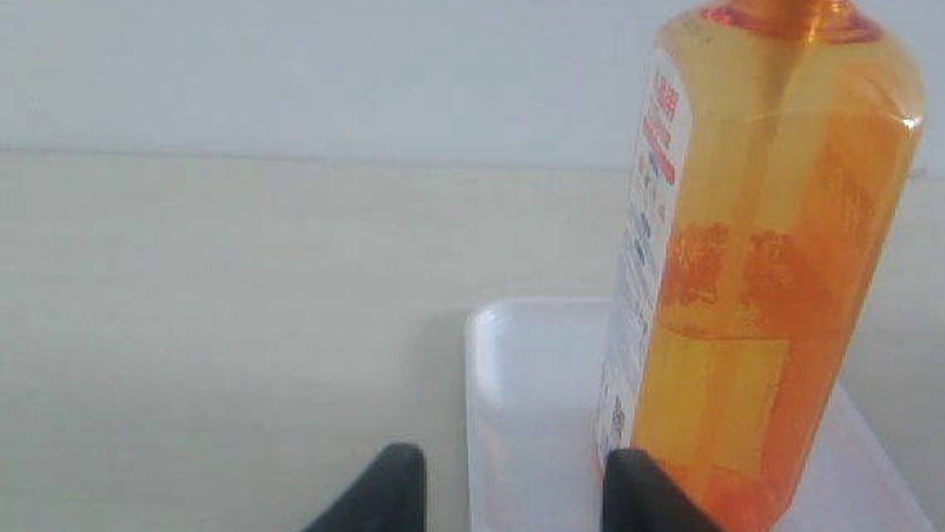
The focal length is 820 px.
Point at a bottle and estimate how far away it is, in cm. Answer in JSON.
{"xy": [781, 128], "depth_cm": 24.9}
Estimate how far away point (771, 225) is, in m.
0.266
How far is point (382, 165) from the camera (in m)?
0.685
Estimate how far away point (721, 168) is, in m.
0.254
